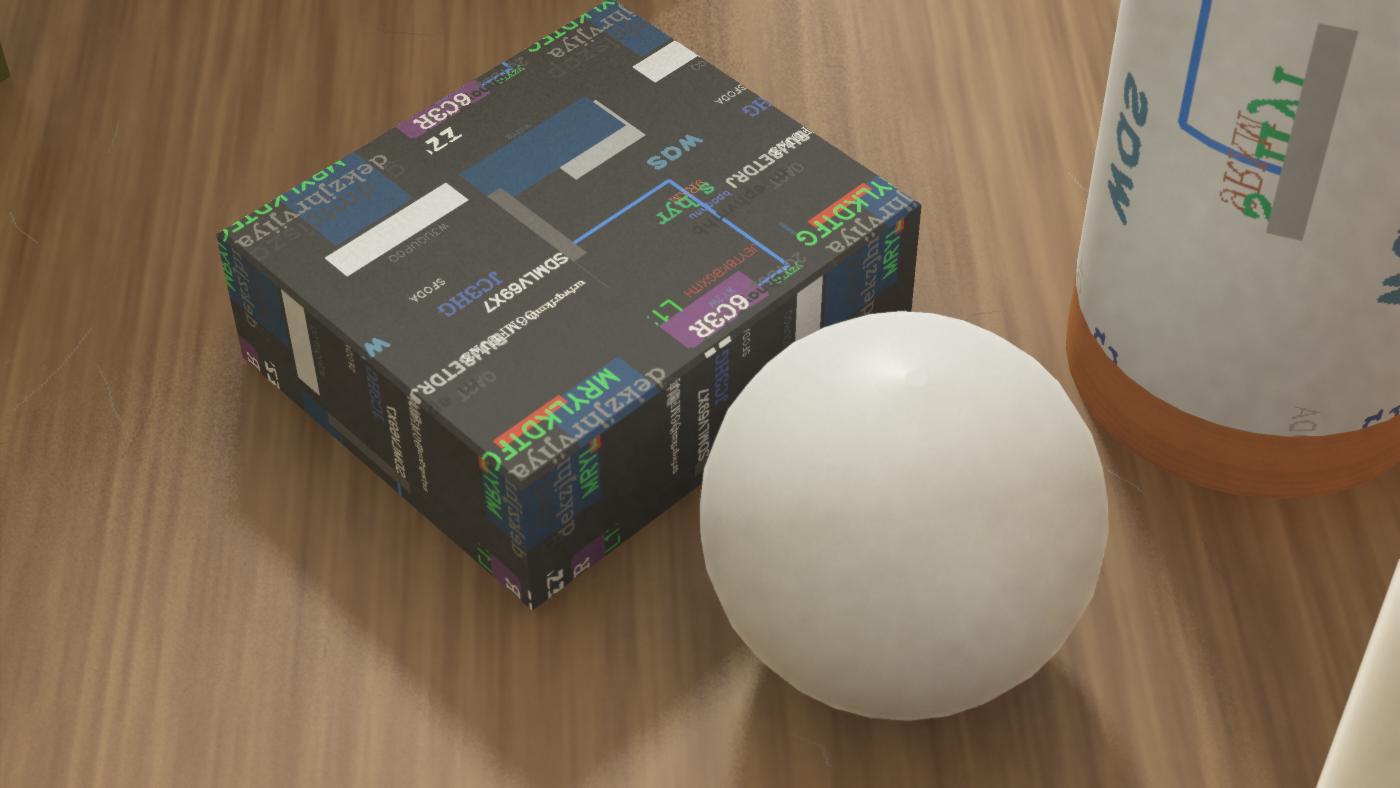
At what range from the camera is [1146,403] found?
359mm

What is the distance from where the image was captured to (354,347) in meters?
0.344

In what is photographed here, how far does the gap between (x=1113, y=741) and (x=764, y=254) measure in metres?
0.090

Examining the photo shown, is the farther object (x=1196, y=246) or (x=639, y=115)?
(x=639, y=115)

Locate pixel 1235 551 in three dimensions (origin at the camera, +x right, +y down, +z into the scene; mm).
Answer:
(82, 24, 355)

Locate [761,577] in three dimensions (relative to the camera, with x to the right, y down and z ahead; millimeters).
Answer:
(8, 24, 305)

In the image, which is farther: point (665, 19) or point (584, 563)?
point (665, 19)

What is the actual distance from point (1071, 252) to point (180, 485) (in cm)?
15.5

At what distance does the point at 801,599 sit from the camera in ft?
0.990

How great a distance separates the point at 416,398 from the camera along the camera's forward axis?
0.337 metres

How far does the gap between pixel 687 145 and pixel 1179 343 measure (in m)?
0.085

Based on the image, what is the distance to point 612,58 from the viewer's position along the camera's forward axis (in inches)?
15.25

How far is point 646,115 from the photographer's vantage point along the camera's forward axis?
1.239 feet

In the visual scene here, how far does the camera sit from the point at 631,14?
395 mm

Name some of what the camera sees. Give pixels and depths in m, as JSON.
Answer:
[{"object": "box", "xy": [561, 288], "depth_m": 0.351}]

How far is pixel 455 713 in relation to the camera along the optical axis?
336mm

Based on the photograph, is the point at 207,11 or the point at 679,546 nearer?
the point at 679,546

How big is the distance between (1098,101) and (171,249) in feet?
0.554
